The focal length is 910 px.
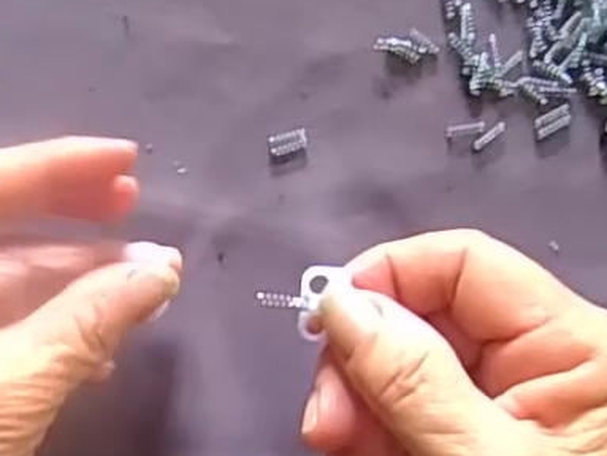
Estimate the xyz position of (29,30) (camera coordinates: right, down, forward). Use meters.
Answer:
(-0.085, -0.061, 0.274)

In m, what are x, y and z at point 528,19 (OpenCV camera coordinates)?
(0.071, -0.066, 0.293)

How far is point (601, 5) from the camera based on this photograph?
0.965 feet

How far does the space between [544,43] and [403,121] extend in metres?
0.052

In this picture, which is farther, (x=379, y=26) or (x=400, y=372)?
(x=379, y=26)

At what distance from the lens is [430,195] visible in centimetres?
28.7

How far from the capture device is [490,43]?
0.291 meters

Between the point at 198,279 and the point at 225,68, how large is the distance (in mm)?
66

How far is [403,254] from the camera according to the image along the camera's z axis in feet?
0.738

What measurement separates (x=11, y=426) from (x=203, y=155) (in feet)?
0.347

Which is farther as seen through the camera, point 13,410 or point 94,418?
point 94,418

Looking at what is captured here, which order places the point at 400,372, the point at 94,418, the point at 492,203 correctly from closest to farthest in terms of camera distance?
the point at 400,372 → the point at 94,418 → the point at 492,203

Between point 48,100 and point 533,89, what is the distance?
0.152m

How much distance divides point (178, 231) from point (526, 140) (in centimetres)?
11.4

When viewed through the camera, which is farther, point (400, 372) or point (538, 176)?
point (538, 176)

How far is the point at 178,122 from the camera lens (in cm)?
27.9

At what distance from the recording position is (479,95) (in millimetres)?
290

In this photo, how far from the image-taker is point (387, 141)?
0.938 ft

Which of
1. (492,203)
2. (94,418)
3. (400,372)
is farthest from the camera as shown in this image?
(492,203)

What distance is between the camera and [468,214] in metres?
0.288

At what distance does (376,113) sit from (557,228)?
0.068 metres

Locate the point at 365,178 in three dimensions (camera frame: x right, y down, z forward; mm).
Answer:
(19, -16, 284)

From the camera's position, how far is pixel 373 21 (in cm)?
28.7
